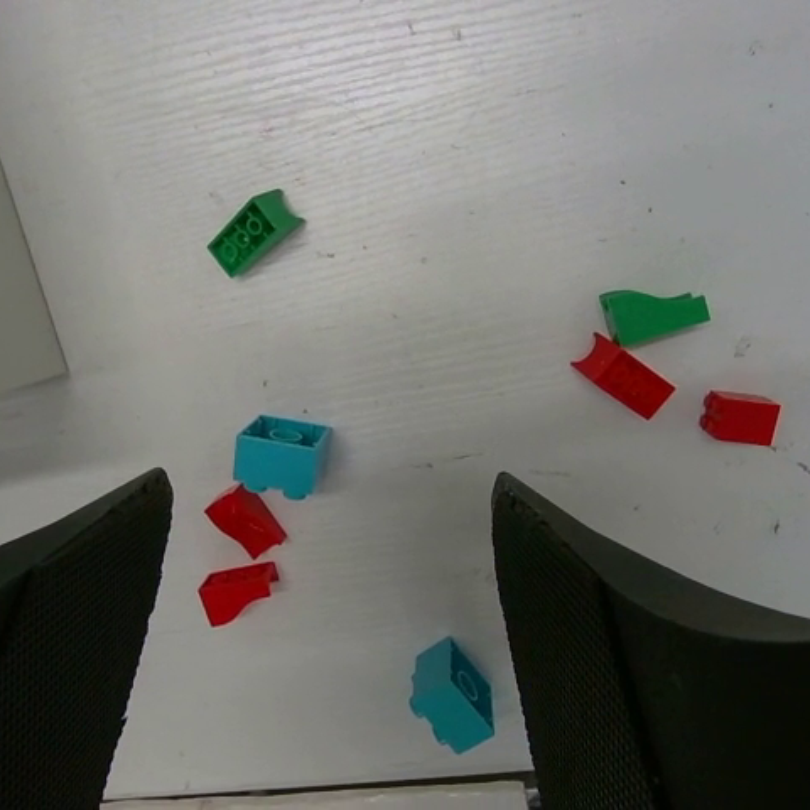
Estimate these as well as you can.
**If you packed items into a bag while scanning the picture left to right, would the red lego at (616, 372) go in after the green lego at (264, 220)?**
Yes.

**Going by the picture, should the green lego at (264, 220) be shifted left or right to make it more off-centre?**
Left.

**If this image were projected onto a see-through screen, is the red lego at (616, 372) on the right or left for viewers on the projector's side?**
Right.

